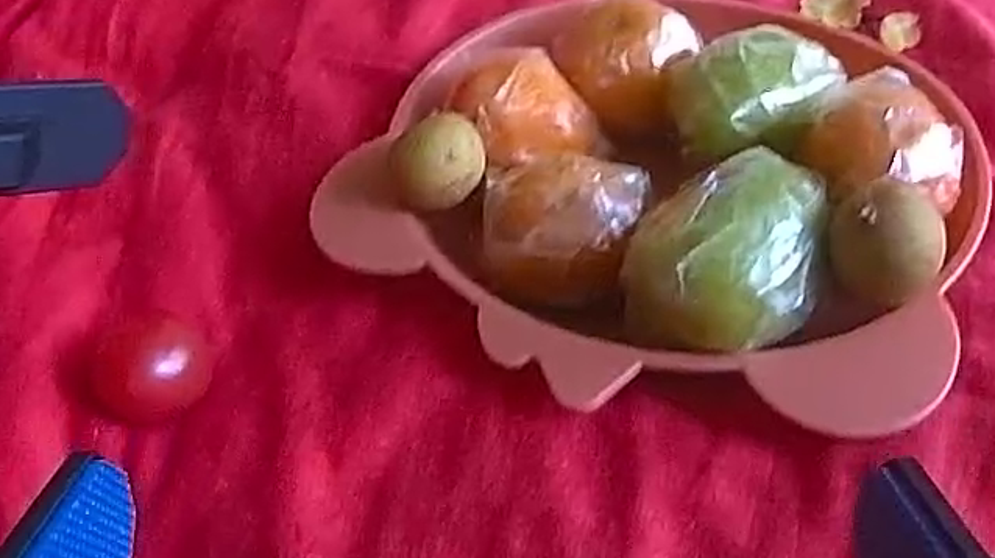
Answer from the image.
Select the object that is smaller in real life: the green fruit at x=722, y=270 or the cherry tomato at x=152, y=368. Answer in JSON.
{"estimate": "cherry tomato"}

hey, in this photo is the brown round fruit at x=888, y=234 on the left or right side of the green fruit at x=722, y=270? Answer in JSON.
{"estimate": "right"}

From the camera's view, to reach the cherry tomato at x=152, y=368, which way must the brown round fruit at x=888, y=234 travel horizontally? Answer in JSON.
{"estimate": "left"}

